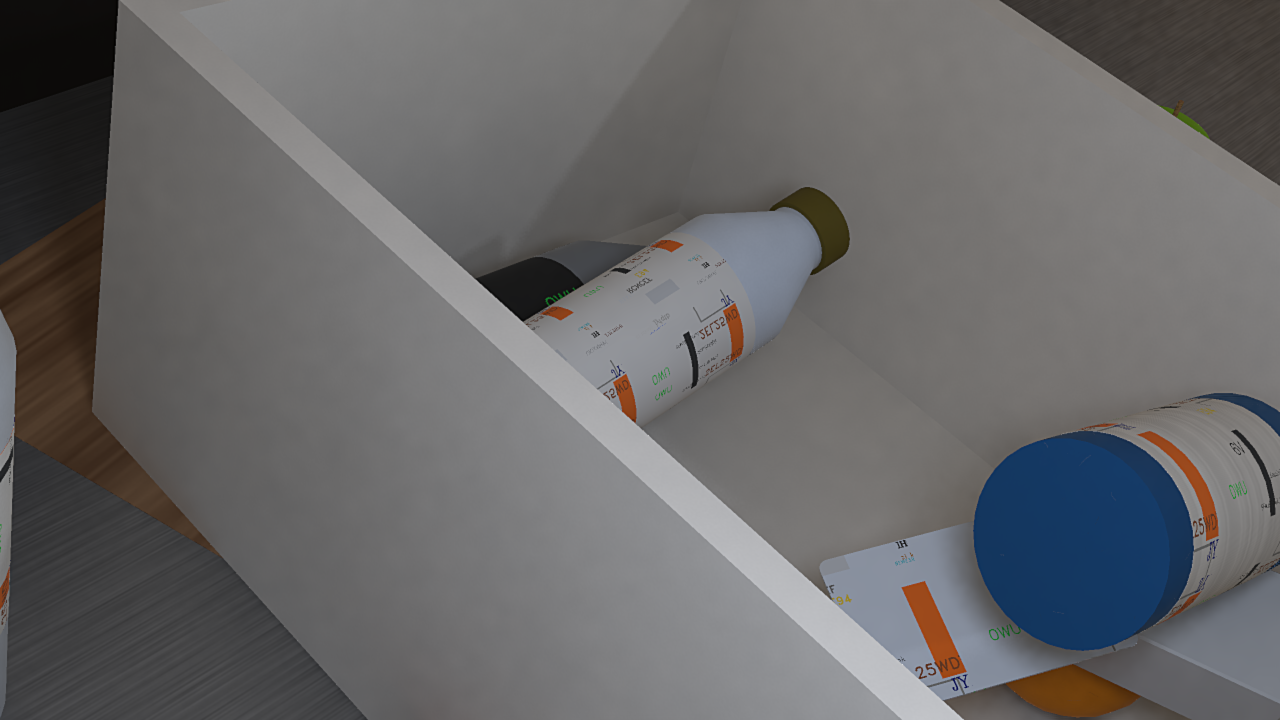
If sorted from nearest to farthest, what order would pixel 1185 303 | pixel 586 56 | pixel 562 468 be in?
1. pixel 562 468
2. pixel 1185 303
3. pixel 586 56

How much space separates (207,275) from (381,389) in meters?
0.086

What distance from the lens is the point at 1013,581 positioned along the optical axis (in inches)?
20.49

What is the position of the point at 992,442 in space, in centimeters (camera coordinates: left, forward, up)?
(-14.1, 76.4, -3.3)

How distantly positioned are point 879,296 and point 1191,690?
240 millimetres

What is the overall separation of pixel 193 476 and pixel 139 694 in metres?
0.080

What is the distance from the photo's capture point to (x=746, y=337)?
663mm

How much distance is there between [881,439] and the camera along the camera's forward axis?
2.510 feet

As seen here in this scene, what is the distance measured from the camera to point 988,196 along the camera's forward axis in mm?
726

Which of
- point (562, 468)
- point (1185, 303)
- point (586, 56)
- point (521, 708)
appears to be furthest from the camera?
point (586, 56)

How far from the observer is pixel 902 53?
73.4 cm

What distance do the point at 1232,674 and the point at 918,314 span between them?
23.1 cm

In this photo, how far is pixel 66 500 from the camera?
645 millimetres

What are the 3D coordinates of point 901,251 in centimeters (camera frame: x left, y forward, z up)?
(-10.5, 76.6, 4.4)

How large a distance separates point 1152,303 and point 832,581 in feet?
0.607

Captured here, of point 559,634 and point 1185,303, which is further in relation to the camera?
point 1185,303

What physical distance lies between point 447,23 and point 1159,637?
0.314 metres

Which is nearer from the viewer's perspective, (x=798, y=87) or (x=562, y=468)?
(x=562, y=468)

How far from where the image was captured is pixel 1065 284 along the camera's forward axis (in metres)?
0.713

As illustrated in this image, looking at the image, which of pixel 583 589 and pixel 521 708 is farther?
pixel 521 708

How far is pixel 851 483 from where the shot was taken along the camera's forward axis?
74.0cm

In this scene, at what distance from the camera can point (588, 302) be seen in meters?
0.640

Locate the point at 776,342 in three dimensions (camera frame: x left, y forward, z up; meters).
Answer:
(-0.057, 0.797, 0.007)
